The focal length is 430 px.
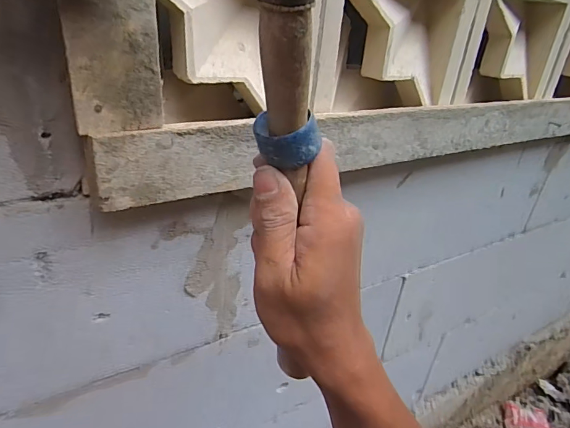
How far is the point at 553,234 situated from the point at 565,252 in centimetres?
13.2

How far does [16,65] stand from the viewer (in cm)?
27.7

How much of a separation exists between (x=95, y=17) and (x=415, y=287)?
1.807 feet

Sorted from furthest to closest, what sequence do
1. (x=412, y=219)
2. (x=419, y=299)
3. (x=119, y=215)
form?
(x=419, y=299) > (x=412, y=219) > (x=119, y=215)

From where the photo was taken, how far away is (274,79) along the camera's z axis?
0.20 meters

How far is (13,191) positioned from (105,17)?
138 millimetres

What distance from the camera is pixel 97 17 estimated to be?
26.7 cm

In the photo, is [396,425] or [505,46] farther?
[505,46]

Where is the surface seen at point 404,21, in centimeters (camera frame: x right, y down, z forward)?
(12.1, -19.3, 42.2)

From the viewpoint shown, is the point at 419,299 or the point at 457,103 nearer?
the point at 457,103

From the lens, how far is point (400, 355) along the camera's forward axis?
0.73 m

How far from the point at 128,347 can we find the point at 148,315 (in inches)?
1.59

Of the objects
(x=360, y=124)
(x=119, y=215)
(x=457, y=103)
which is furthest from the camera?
(x=457, y=103)

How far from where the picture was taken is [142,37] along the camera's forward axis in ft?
0.94

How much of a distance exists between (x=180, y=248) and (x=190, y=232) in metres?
0.02

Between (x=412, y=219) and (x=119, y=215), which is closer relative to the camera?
(x=119, y=215)

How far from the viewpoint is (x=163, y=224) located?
1.253 ft

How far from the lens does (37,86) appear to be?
28.9cm

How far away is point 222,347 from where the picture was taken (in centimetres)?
49.0

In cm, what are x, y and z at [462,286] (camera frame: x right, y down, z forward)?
(30.8, 12.4, 72.4)

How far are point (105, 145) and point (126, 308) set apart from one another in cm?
17.2

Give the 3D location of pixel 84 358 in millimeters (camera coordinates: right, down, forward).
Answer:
(-185, 134, 409)

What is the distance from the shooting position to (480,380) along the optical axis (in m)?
0.98
